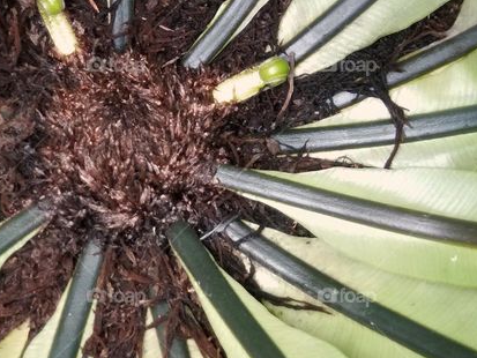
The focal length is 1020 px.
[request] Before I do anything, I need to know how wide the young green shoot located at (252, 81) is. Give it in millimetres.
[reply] 10
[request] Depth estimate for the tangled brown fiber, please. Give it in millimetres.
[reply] 443
